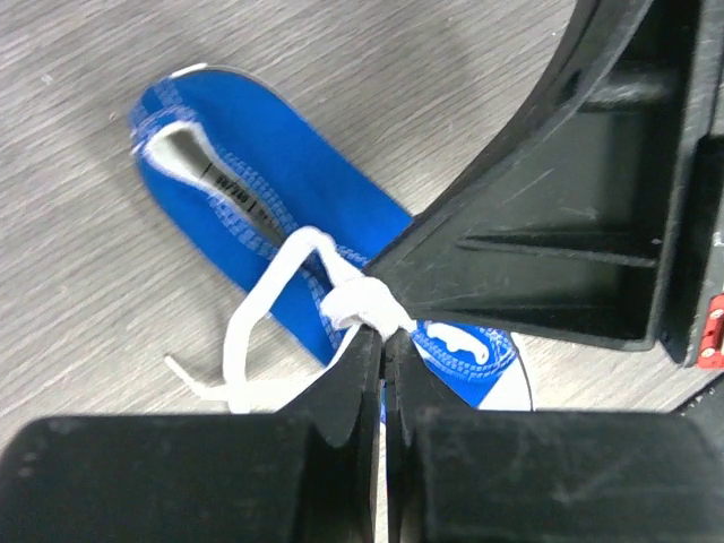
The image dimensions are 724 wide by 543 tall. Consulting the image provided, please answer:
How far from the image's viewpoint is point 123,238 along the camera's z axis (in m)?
0.219

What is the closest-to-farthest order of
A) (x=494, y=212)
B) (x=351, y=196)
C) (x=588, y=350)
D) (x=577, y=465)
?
(x=577, y=465)
(x=494, y=212)
(x=351, y=196)
(x=588, y=350)

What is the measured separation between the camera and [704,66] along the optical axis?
0.294 ft

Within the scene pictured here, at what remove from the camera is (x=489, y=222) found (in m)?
0.127

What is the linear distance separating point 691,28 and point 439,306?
86mm

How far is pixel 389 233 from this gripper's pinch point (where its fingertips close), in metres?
0.081

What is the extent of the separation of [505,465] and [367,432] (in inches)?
1.79

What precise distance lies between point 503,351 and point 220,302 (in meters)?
0.145

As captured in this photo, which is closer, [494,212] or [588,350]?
[494,212]

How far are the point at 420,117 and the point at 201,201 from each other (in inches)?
4.73

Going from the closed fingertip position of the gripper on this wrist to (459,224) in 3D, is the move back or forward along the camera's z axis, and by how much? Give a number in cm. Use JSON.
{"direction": "back", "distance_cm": 2.1}

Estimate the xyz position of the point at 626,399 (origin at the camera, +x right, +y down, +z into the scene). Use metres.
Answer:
(0.188, 0.091, 0.335)

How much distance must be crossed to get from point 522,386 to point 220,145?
0.194 meters

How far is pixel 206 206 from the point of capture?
176mm

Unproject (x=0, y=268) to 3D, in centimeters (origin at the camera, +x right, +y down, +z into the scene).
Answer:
(-15.0, -0.1, 21.0)

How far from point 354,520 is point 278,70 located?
200 millimetres

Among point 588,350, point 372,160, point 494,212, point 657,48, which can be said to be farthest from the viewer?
point 588,350

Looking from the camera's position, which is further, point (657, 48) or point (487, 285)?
point (487, 285)

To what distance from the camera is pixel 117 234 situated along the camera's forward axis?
21.8cm

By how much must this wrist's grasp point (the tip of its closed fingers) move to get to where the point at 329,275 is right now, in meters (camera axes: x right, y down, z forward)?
(-0.018, -0.017, 0.045)

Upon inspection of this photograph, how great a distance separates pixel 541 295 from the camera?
13.3cm

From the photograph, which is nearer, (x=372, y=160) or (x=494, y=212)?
(x=494, y=212)

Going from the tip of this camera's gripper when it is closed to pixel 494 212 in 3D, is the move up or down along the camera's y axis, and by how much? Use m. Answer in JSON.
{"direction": "up", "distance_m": 0.034}

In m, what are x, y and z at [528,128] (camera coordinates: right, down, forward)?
(0.040, -0.034, 0.113)

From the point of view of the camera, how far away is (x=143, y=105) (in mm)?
151

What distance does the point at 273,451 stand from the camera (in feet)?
0.109

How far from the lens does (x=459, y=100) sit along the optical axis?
24.4 cm
